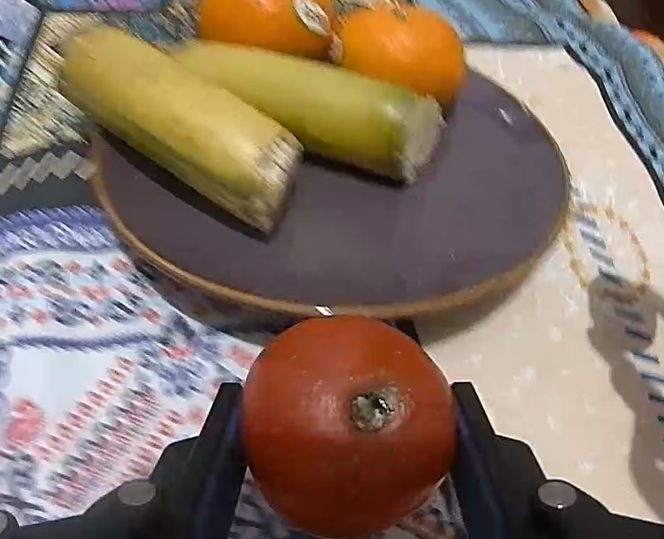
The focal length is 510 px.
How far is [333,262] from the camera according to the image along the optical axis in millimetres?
175

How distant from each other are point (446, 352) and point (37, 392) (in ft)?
0.45

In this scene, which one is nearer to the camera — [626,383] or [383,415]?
[383,415]

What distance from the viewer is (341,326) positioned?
0.11 meters

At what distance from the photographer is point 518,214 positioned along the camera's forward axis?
19.4 cm

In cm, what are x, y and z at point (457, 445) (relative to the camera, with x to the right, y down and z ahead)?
(2.5, 3.6, 9.8)

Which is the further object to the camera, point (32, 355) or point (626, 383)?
point (626, 383)

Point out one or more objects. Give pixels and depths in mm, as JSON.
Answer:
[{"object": "dark red fruit", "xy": [346, 425], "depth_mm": 91}]

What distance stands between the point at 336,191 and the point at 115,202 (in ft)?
0.28

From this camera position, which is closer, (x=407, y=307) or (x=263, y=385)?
(x=263, y=385)

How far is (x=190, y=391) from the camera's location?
15.4 centimetres

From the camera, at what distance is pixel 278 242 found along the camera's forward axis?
0.18m

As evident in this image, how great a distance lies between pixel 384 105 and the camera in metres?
0.18

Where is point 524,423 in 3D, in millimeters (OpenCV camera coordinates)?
(66, 54, 163)

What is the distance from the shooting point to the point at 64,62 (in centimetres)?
16.8

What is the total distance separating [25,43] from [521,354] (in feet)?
0.94

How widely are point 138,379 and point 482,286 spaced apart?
11.2 cm

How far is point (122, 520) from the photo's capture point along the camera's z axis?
0.221 ft
